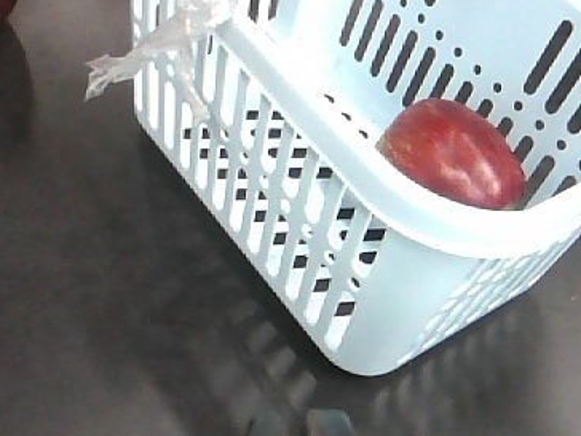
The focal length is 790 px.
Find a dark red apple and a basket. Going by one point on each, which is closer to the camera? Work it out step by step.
Dark red apple: pixel (438, 142), depth ≈ 40.2 cm
Basket: pixel (371, 16), depth ≈ 52.8 cm
Compare the depths: 40.2 < 52.8
Answer: dark red apple
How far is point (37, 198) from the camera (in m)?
0.42
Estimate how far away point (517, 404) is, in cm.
40.1
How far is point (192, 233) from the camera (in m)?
0.42
